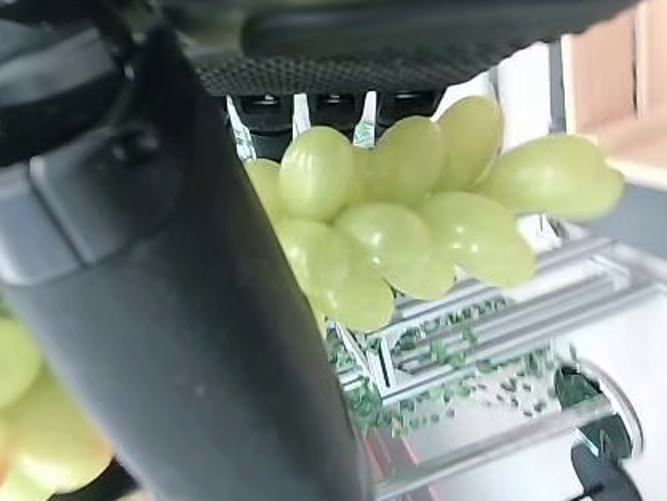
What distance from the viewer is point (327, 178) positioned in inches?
4.81

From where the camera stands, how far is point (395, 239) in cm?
11.6

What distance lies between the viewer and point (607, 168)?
129 mm

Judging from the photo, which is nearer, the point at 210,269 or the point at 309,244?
the point at 210,269

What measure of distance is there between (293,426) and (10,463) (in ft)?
0.21

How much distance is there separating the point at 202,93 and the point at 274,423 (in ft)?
0.16

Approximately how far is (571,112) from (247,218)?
18.24 inches

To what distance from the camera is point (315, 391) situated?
0.08 metres

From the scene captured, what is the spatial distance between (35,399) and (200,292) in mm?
64

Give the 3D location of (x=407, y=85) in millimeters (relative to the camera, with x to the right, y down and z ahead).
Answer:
(15, -35, 104)

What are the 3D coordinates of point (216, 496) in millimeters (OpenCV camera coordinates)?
(-18, 38, 73)

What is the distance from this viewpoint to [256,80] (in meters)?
0.10

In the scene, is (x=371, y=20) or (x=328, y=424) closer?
(x=371, y=20)

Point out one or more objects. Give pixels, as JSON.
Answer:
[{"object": "grapes", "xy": [403, 215]}]

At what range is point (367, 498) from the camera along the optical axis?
99mm

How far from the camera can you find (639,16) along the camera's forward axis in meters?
0.44

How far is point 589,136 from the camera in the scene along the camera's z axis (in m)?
0.44

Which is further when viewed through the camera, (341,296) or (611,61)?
(611,61)
